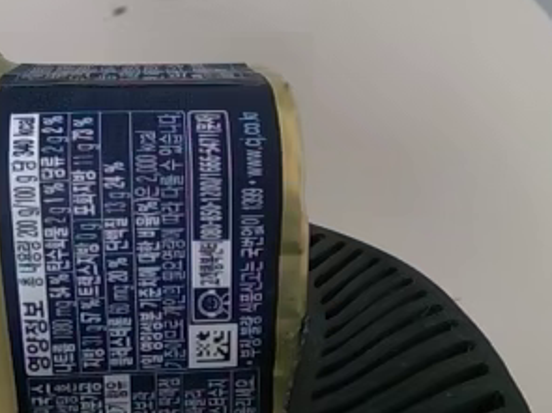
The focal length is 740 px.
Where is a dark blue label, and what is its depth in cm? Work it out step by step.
Pixel: (141, 184)
Edge pixels: (12, 339), (273, 324)
Size in pixels = √((273 − 12)² + (339 − 324)²) = 261 px
True size ≈ 3.4 cm
Depth = focal length × true size ÷ size in pixels = 740 × 3.4 ÷ 261 = 9.6 cm
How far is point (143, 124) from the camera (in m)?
0.090
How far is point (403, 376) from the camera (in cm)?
8.8
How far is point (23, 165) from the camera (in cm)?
8.9
